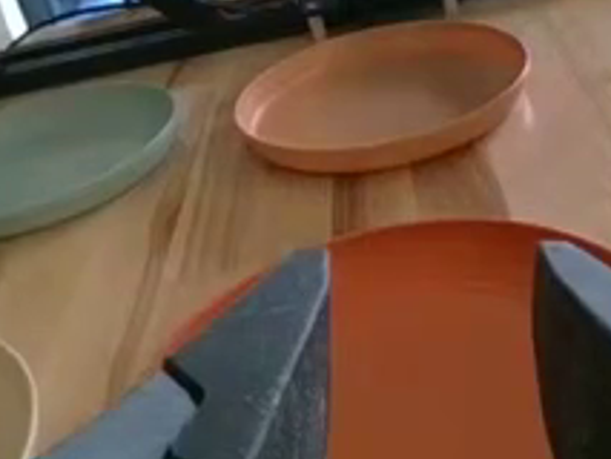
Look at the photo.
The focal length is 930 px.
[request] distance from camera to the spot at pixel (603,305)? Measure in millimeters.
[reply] I'd say 87 mm.
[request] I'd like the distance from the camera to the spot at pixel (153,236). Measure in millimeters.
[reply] Roughly 518 mm.
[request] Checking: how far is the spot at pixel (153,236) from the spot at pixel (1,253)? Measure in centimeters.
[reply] Around 9.4 cm.
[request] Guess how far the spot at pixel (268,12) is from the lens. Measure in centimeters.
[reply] The spot at pixel (268,12) sits about 74.4 cm away.
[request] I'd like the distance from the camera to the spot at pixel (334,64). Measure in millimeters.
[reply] Its depth is about 659 mm.
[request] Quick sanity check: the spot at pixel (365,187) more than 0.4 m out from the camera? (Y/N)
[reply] Y
